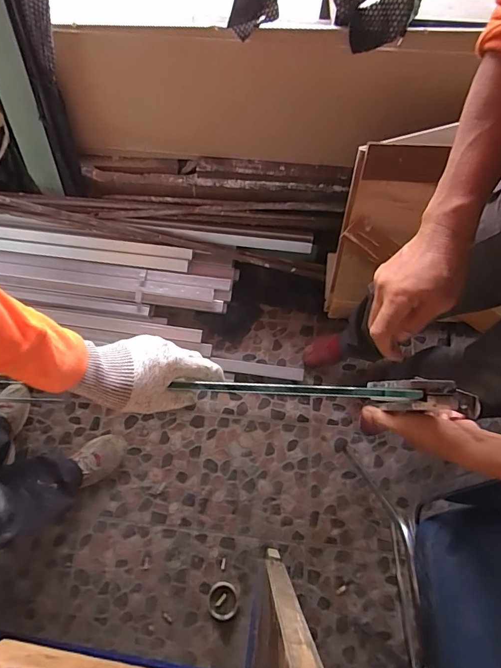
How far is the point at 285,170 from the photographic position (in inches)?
50.15

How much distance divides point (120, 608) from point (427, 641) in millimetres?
791

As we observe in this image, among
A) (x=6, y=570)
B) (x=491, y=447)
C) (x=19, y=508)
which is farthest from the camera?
(x=6, y=570)

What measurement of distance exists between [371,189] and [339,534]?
98.6 centimetres

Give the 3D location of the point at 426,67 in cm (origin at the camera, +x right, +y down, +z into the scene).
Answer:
(44.9, -69.0, 99.9)

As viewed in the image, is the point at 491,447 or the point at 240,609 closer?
the point at 491,447

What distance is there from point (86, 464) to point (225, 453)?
41.3 cm

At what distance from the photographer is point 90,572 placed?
3.731 ft

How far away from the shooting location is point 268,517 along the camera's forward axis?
1.211m

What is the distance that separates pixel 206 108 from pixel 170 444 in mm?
1069

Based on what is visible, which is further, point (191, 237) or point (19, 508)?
point (191, 237)

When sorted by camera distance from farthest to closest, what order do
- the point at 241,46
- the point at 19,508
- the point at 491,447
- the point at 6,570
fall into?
the point at 6,570, the point at 241,46, the point at 19,508, the point at 491,447

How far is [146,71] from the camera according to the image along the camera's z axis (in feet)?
3.577

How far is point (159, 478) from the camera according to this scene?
122.5 centimetres

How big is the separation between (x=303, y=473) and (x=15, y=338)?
107.0 centimetres

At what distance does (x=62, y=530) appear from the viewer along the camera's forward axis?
1.167m

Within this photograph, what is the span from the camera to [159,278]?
4.163 feet

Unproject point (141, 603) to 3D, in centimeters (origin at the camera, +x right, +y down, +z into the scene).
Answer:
(-31.2, 74.6, 112.7)

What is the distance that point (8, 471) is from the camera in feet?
3.086

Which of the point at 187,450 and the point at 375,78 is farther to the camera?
the point at 187,450

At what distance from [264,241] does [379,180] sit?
0.399 metres

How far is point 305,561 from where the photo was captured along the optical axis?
1200 millimetres

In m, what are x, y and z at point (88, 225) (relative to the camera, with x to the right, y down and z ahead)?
(-0.541, -0.364, 1.245)
